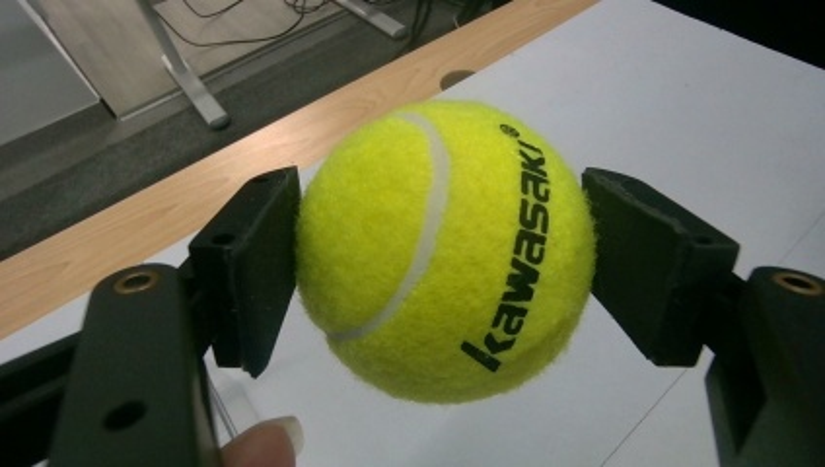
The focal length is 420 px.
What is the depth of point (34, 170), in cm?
141.4
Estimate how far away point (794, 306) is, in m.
0.066
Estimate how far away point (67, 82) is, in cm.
147.5
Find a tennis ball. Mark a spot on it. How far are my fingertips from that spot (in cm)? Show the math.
Where the fingertips would meet: at (431, 215), depth ≈ 10.8 cm
Tennis ball: at (448, 244), depth ≈ 8.1 cm
Forward = object depth − fingertip depth = 8.1 − 10.8 = -2.7 cm
Right of the fingertips ≈ 0.2 cm
Down from the fingertips ≈ 0.7 cm
Straight-line distance = √(forward² + right² + down²) = √((-2.7)² + 0.2² + 0.7²) = 2.8 cm
